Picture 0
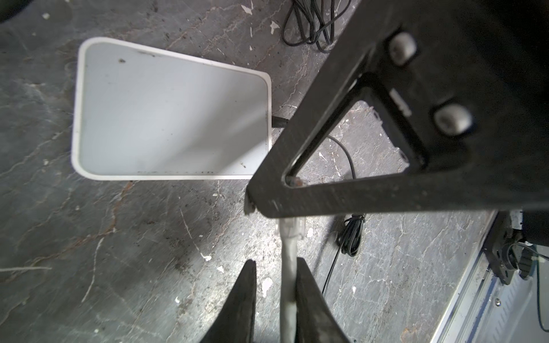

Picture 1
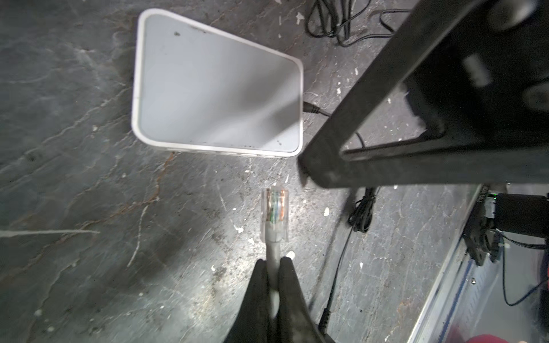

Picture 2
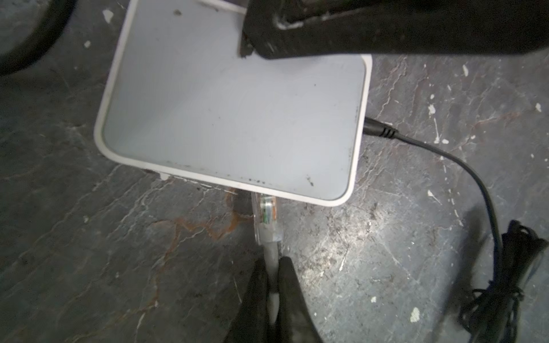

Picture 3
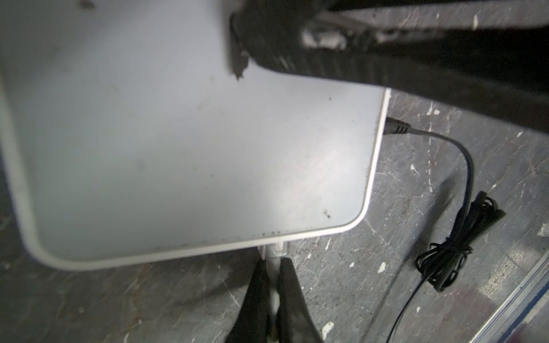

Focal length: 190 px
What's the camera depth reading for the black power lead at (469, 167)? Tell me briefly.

Close to 5.3 inches.

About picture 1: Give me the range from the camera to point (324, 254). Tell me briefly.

Maybe 7.0 inches.

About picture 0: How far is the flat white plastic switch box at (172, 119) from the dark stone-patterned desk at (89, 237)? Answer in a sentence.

The distance is about 3.1 inches.

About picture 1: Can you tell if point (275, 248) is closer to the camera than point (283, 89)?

yes

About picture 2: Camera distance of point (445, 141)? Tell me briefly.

Roughly 4.7 inches from the viewpoint.

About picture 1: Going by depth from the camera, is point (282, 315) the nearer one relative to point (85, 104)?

yes

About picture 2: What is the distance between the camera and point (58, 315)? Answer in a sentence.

The camera is 3.3 inches from point (58, 315).

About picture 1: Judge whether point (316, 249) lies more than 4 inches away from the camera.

yes

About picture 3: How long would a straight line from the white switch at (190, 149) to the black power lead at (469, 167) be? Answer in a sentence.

It's about 7.0 inches.

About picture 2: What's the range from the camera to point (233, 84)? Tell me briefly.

About 3.3 inches.

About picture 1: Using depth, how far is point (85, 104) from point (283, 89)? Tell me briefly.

Close to 4.6 inches.

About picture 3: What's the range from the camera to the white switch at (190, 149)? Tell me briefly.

2.2 inches.

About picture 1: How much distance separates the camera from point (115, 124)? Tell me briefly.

Around 4.3 inches.

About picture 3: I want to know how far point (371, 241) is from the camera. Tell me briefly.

About 4.7 inches from the camera.

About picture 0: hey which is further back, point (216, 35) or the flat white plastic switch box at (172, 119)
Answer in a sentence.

Point (216, 35) lies farther out.

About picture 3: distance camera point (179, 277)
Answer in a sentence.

The depth is 3.3 inches.

